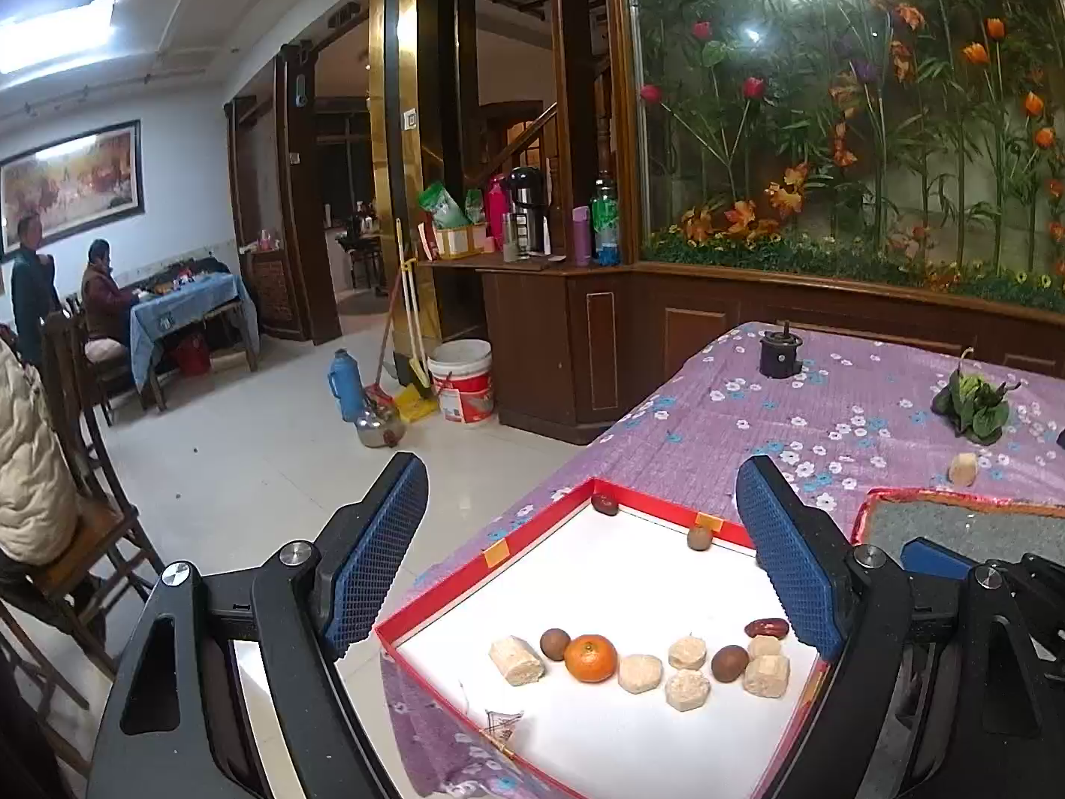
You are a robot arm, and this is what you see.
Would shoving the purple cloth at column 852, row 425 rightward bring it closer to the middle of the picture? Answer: no
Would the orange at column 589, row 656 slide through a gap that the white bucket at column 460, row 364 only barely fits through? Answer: yes
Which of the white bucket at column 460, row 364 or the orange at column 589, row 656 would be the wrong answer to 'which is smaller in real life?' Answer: the white bucket
